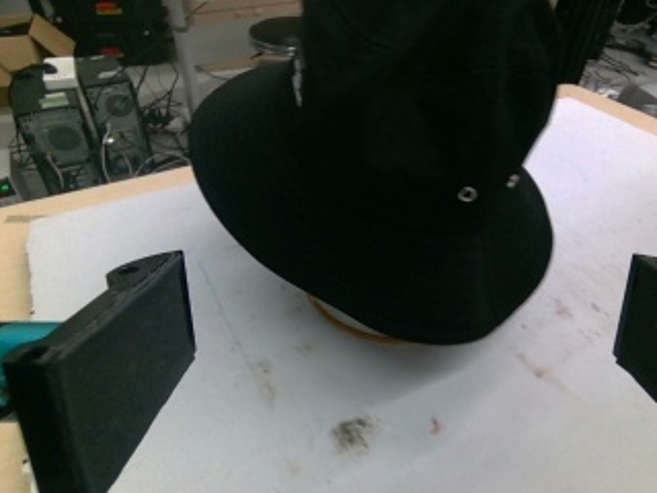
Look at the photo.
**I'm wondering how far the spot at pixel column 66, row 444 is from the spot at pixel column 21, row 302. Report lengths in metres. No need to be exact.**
Estimated: 0.41 metres.

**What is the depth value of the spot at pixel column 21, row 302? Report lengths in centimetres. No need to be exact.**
Close to 39 centimetres.

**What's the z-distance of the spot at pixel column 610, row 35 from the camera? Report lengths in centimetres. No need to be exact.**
Maybe 310 centimetres.

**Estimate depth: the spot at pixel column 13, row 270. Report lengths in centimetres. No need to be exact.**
Roughly 43 centimetres from the viewpoint.

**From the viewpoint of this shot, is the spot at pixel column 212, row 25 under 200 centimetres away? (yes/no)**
no

